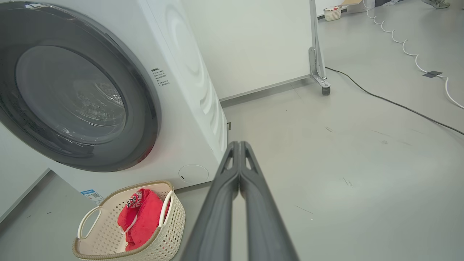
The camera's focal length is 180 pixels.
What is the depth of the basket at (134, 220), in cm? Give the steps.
Actual span ≈ 31.8 cm
Endpoints: (81, 220), (184, 220)
Span in the image = 184 - 81 = 103 px
Depth = focal length × actual span / span in the image = 180 × 31.8 / 103 = 55.6 cm
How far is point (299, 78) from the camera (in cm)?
104.4
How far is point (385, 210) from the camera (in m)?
0.450
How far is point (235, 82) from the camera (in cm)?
103.2
